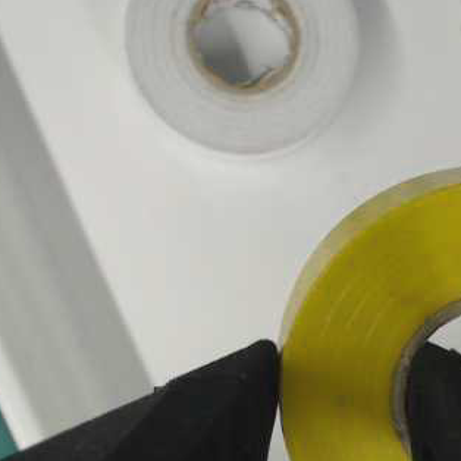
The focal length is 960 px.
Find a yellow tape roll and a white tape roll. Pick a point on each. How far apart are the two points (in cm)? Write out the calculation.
Yellow tape roll: pixel (449, 242), depth: about 14.0 cm
White tape roll: pixel (244, 59), depth: about 32.3 cm
Gap in the image plane: about 9.5 cm
Depth gap = 32.3 - 14.0 = 18.3 cm
Total distance = sqrt(gap in the image plane^2 + depth gap^2) = sqrt(9.5^2 + 18.3^2) = 20.6 cm
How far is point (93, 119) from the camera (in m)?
0.323
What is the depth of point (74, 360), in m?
0.322
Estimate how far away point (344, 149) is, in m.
0.337
